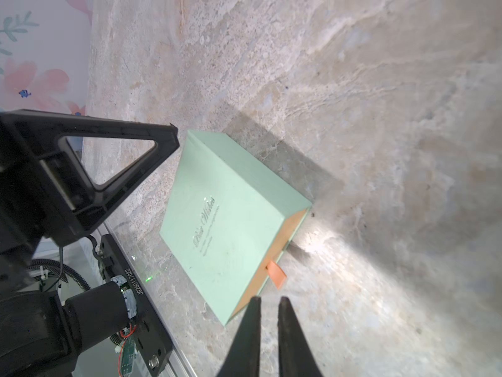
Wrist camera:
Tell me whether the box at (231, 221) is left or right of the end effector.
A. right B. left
B.
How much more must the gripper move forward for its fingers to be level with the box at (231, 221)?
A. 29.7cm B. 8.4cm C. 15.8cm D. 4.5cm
D.
